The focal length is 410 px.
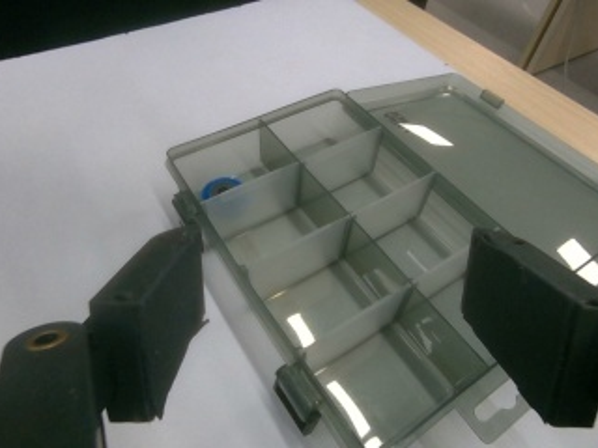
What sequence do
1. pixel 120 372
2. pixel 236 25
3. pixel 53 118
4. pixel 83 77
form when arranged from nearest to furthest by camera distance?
1. pixel 120 372
2. pixel 53 118
3. pixel 83 77
4. pixel 236 25

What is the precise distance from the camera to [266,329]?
0.653 feet

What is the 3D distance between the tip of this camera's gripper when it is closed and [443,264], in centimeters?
10.9

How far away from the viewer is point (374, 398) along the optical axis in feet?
0.66

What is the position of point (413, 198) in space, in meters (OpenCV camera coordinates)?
(0.070, -0.015, 0.247)

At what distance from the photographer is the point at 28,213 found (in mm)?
261

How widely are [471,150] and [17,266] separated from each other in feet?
1.05

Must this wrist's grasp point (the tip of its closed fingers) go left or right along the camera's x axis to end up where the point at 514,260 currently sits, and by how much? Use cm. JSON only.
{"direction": "right", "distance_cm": 3.5}

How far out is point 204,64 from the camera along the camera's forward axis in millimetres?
376

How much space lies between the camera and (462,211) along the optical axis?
23.9 cm

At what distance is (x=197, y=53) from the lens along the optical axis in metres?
0.39

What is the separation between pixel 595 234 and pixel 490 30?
192.3 centimetres

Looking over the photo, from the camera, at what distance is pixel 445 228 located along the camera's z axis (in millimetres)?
265

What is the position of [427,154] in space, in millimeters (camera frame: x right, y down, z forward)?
(97, -53, 308)

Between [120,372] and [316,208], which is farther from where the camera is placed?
[316,208]

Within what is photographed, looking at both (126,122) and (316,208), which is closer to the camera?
(316,208)

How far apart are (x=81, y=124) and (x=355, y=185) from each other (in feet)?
0.72

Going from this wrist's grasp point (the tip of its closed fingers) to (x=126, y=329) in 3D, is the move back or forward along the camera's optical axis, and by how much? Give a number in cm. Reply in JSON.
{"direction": "back", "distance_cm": 4.8}

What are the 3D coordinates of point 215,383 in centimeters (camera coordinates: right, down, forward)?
(-4.1, 7.9, 20.1)

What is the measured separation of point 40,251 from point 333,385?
19.0 centimetres

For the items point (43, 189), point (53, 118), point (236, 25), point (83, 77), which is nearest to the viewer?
point (43, 189)

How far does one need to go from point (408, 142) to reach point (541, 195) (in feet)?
0.33

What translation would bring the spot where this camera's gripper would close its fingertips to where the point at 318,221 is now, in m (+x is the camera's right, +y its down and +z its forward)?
(0.004, -0.008, 0.142)

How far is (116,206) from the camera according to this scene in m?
0.27

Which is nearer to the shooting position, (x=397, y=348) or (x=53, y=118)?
(x=397, y=348)

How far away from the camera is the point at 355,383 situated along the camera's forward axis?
0.20 m

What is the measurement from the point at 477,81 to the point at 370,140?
0.715ft
